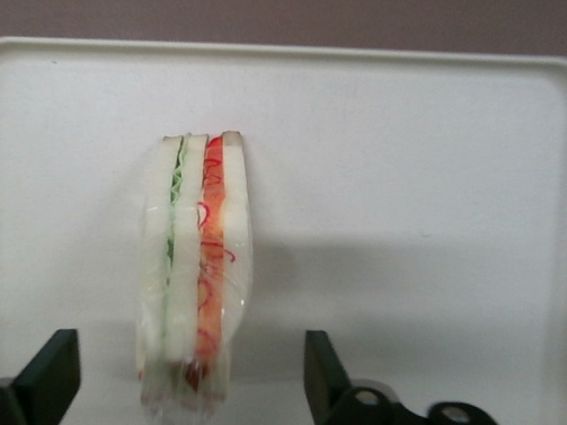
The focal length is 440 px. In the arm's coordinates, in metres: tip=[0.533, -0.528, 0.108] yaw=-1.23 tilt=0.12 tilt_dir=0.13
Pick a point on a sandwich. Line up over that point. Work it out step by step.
Sandwich: pixel (193, 275)
Spot straight below the gripper: (195, 333)
Gap right in the picture ≈ -0.001 m
Gap up in the picture ≈ 0.022 m
Picture right, in the arm's axes = (cos(yaw), sin(yaw)) = (cos(-1.23), sin(-1.23)) = (0.334, -0.942)
Picture up, in the arm's axes = (-sin(yaw), cos(yaw)) = (0.942, 0.334)
Move = gap right * picture right + gap up * picture up = -0.001 * (0.334, -0.942) + 0.022 * (0.942, 0.334) = (0.020, 0.008) m
Target = tip + move = (0.533, -0.528) + (0.020, 0.008) = (0.553, -0.520) m
Length of the move = sqrt(0.020^2 + 0.008^2) = 0.022 m
Already lined up (within 0.02 m)? 0.022 >= 0.02, so no
